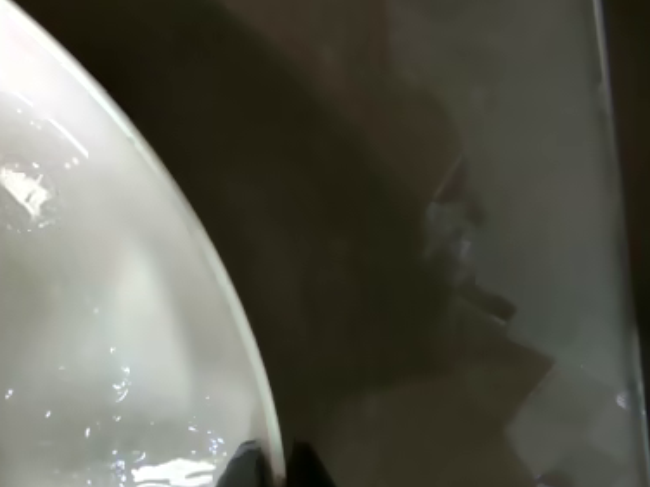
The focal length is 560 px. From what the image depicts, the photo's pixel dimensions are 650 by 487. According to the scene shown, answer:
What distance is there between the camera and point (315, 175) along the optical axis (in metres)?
0.100

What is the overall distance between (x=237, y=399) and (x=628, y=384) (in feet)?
0.242

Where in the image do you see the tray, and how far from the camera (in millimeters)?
[420, 213], 102 millimeters

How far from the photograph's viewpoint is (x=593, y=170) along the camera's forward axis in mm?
100

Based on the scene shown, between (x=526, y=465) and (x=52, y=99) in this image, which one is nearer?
(x=52, y=99)

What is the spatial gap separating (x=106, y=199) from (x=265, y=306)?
3.5 cm

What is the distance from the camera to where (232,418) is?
0.100 metres

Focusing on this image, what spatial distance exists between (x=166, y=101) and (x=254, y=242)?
30 millimetres

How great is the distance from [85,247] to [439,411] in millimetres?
74

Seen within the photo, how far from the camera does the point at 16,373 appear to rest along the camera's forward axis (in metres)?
0.104

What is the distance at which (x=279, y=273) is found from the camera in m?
0.105

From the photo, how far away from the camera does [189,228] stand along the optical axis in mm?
94

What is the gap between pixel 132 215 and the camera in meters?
0.093

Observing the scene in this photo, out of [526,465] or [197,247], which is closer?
[197,247]

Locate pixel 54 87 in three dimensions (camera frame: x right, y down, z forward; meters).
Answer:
(-0.044, -0.025, 0.088)

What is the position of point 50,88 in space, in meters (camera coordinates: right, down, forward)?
(-0.045, -0.025, 0.088)

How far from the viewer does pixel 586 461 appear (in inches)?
4.52
